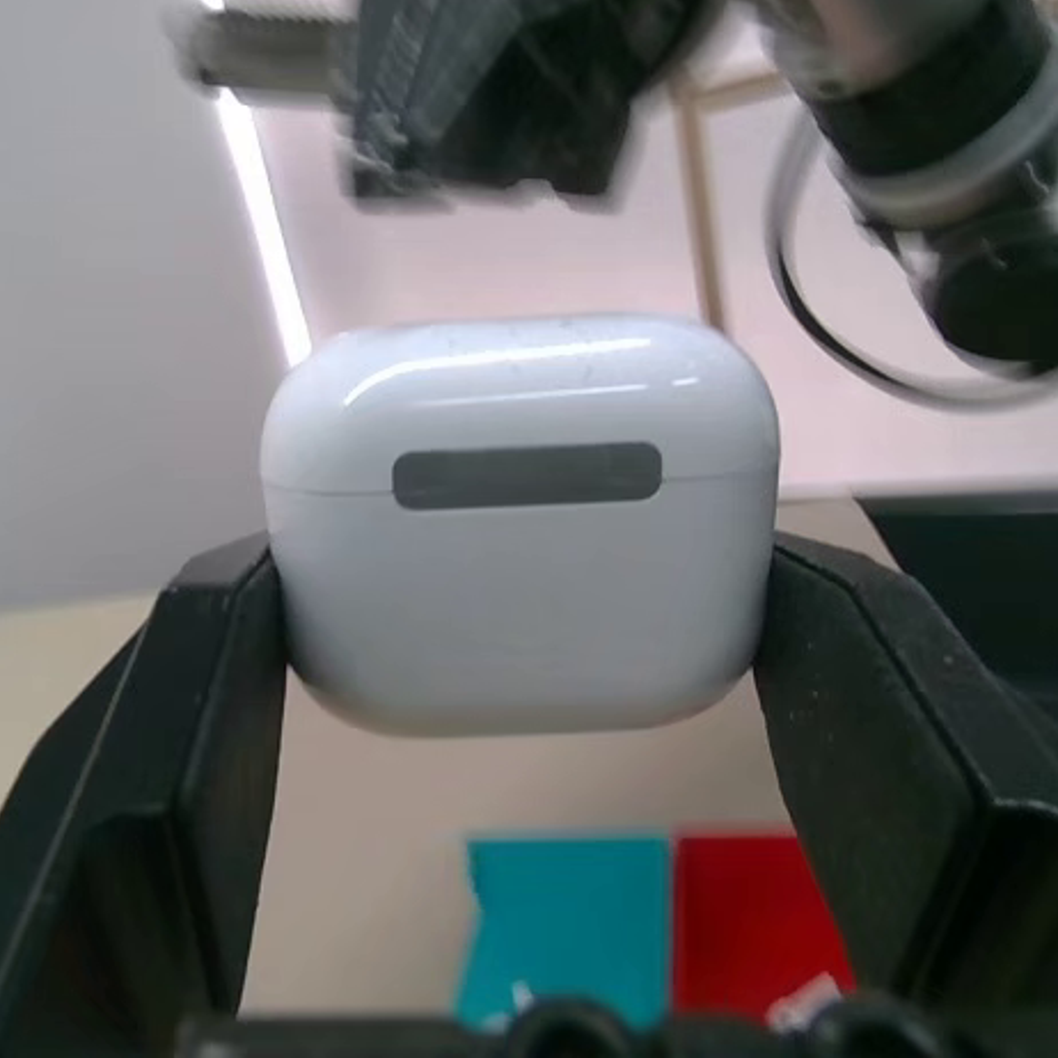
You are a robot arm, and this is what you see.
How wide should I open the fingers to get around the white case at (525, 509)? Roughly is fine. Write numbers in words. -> two inches
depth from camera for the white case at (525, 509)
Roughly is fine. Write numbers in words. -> three inches
